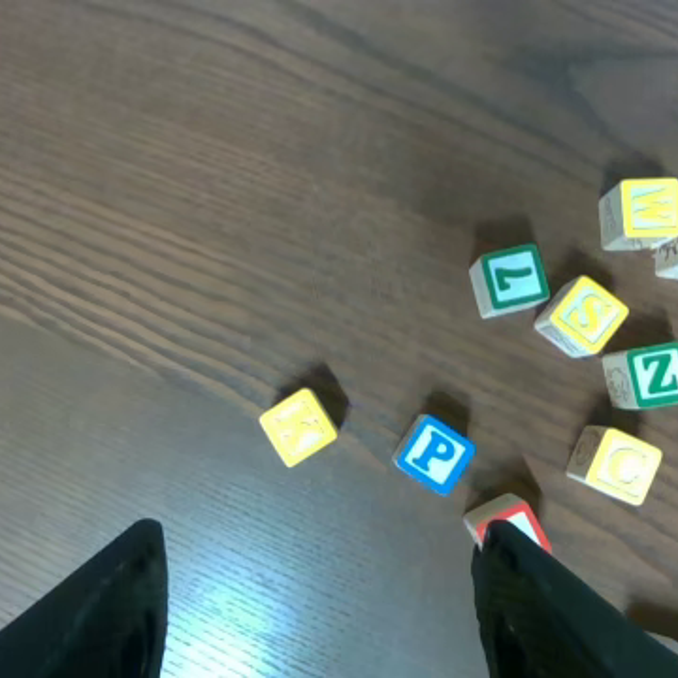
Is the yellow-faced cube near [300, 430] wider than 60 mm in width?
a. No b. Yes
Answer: a
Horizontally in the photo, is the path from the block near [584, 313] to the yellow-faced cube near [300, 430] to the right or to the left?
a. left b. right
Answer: a
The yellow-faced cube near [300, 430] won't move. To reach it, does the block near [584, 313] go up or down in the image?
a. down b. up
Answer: a
